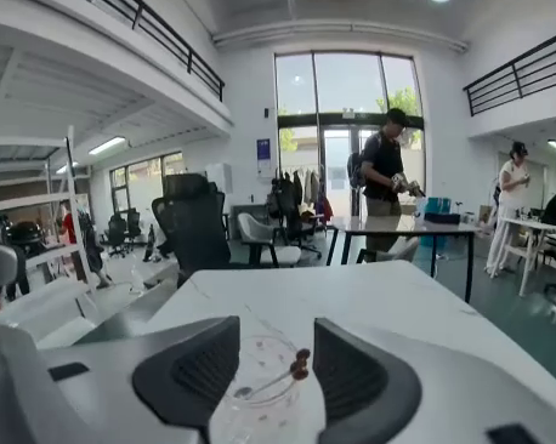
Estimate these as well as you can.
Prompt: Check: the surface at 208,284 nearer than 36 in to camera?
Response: Yes.

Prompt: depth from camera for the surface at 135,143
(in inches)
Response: Maybe 154.5 in.

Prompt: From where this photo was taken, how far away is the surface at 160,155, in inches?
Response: 173.6 in from the camera.

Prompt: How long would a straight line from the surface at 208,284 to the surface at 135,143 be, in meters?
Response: The distance is about 5.450 m.

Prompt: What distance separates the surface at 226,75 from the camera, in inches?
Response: That's 146.7 in.

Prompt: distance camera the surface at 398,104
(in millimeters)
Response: It's about 3438 mm away.

